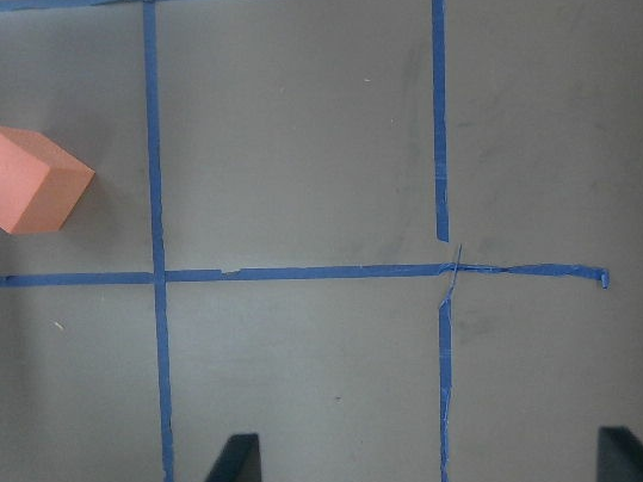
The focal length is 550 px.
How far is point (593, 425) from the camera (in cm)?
46.8
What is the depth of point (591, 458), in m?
0.470
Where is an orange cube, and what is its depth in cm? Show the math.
Pixel: (43, 181)
Edge pixels: (47, 138), (47, 230)
Span in pixels = 230 - 138 = 92 px
True span ~ 7.7 cm
Depth = focal length * true span / span in pixels = 550 * 7.7 / 92 = 46.0 cm
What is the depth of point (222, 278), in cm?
47.7
